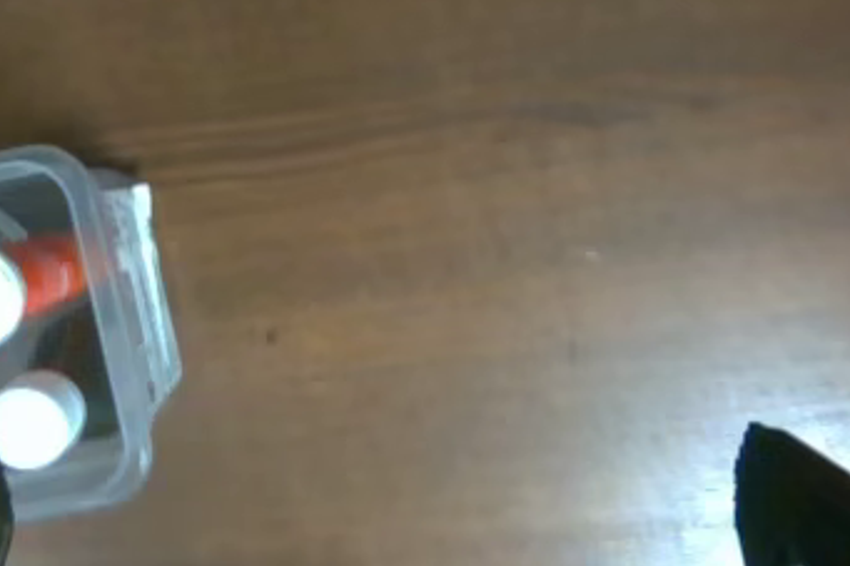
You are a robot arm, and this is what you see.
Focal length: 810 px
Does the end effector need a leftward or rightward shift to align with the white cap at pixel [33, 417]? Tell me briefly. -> Should be left.
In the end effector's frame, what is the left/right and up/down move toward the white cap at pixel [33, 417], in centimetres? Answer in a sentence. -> The gripper should go 10.7 centimeters left and 11.6 centimeters down.
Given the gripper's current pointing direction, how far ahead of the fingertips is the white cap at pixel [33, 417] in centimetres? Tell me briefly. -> Estimated 14.8 centimeters.
